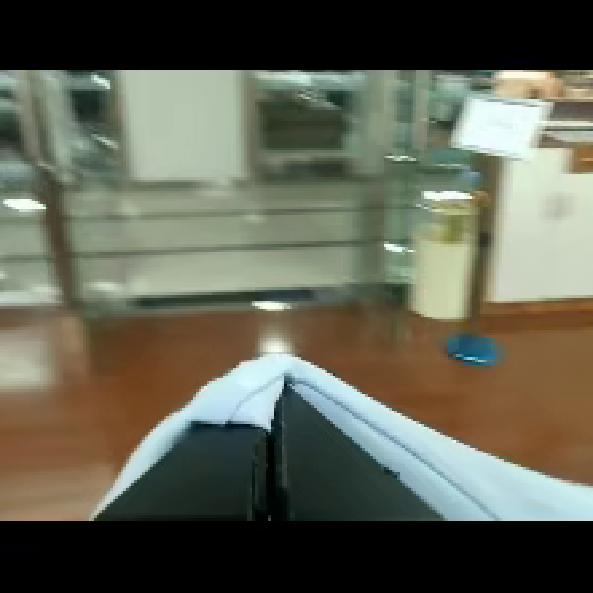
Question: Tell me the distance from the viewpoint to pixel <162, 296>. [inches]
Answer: 89.0

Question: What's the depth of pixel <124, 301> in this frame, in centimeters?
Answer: 223.6

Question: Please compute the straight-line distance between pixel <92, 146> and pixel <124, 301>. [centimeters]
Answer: 56.2

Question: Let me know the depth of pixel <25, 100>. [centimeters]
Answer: 180.7

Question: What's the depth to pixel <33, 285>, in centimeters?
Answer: 209.8

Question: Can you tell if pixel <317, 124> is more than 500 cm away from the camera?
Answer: no

